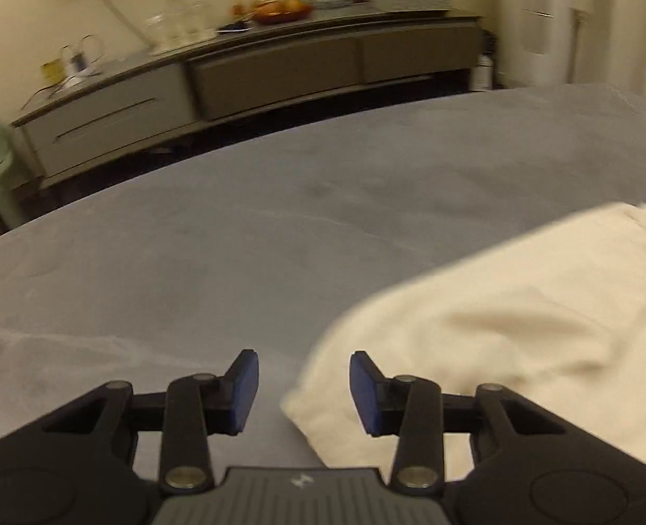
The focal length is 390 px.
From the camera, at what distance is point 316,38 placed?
1152 mm

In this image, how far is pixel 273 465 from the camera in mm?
171

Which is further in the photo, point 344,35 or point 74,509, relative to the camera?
point 344,35

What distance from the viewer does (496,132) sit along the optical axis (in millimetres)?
386

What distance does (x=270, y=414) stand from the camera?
7.58 inches

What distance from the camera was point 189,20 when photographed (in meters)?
1.085

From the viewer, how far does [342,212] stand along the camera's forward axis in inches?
12.04

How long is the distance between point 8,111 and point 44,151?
41.2cm

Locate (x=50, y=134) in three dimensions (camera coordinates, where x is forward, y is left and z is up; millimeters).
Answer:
(1045, 919, 446)

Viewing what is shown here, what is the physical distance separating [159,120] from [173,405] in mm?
1304

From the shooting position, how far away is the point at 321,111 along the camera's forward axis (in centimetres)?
134.8

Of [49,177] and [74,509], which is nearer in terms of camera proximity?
[74,509]

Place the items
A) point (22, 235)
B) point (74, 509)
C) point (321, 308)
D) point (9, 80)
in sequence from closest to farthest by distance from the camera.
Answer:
1. point (74, 509)
2. point (321, 308)
3. point (22, 235)
4. point (9, 80)

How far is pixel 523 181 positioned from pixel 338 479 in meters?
0.334

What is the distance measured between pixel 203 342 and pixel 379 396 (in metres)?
0.159

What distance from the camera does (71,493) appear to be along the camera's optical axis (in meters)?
0.047

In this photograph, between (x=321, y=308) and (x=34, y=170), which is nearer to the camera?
(x=321, y=308)

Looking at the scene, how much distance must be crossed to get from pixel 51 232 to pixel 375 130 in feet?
1.199

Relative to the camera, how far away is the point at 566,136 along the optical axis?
37.7 cm

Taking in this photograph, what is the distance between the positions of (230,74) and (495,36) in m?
1.292

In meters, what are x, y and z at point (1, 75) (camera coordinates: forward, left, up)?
(1.035, 1.273, 0.771)

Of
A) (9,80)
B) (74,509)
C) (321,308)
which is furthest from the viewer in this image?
(9,80)

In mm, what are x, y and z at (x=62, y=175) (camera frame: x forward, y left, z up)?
(1135, 912, 314)
